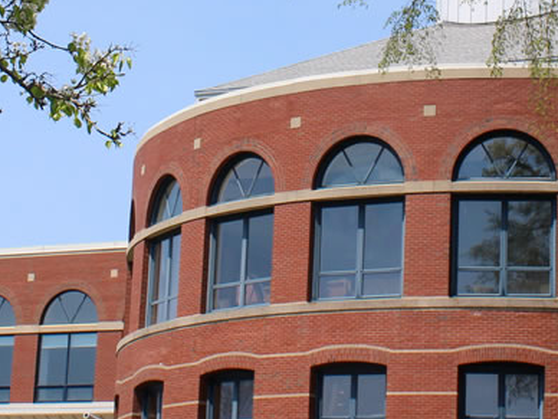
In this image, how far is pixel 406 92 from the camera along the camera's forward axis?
31.9 meters

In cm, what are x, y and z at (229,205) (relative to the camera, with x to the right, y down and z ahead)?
(-104, -10, 3378)

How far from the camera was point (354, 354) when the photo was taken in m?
31.2

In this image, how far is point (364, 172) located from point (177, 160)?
16.4ft

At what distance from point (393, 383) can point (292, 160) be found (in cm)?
510

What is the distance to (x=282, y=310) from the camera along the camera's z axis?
32.1 metres

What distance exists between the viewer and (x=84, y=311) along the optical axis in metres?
48.0

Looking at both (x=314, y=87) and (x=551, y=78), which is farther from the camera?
(x=314, y=87)

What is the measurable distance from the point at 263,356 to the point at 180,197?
4.98m

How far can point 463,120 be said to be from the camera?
103 feet

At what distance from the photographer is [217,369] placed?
108 ft

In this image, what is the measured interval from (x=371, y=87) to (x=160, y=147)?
6147 mm

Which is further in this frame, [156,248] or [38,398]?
[38,398]

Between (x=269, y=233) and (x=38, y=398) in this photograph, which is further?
(x=38, y=398)

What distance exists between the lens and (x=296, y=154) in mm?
32745

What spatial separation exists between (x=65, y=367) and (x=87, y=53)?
3800cm

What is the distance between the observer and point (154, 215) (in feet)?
121

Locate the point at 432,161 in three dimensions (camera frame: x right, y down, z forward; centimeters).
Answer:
(299, -93, 3142)

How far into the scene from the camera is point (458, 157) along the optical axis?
31382 mm

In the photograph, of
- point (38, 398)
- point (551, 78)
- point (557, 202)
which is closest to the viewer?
point (551, 78)

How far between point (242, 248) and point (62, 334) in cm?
1567

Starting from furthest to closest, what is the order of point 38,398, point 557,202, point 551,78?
point 38,398
point 557,202
point 551,78

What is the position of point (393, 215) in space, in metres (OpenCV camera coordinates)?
(2.28, 0.11, 32.06)
